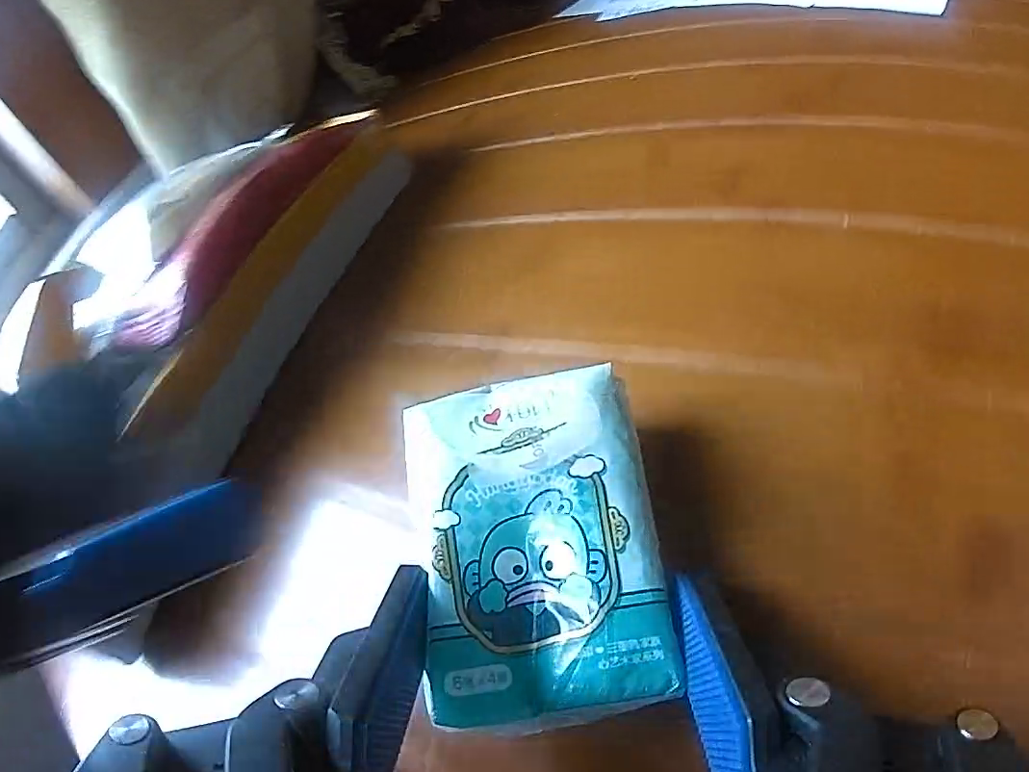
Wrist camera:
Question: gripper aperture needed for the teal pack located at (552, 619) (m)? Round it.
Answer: 0.05 m

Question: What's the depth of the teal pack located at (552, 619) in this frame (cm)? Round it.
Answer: 11 cm

